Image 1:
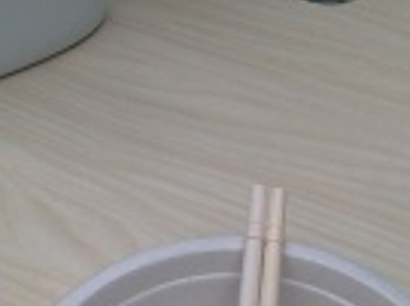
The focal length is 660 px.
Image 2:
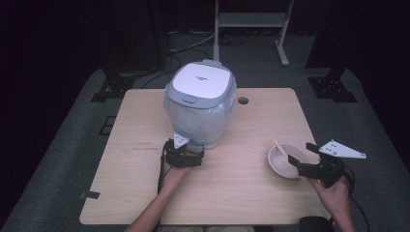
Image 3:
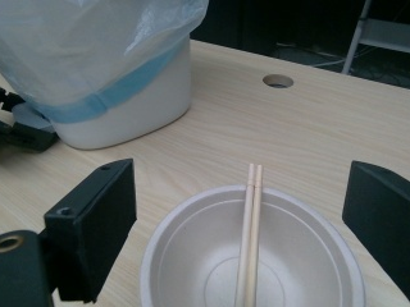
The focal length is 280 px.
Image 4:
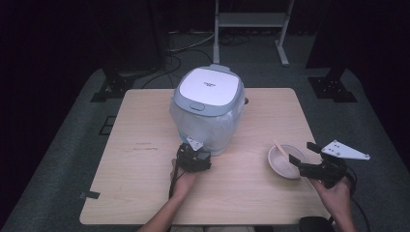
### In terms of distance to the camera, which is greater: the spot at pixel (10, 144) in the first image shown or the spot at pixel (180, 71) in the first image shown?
the spot at pixel (180, 71) in the first image shown

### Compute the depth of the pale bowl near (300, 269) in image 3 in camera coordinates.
Roughly 20.1 centimeters from the viewpoint.

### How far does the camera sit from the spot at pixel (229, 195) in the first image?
About 29.1 centimeters from the camera.

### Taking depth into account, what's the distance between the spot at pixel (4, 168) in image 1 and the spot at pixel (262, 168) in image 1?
Approximately 11.8 centimeters.

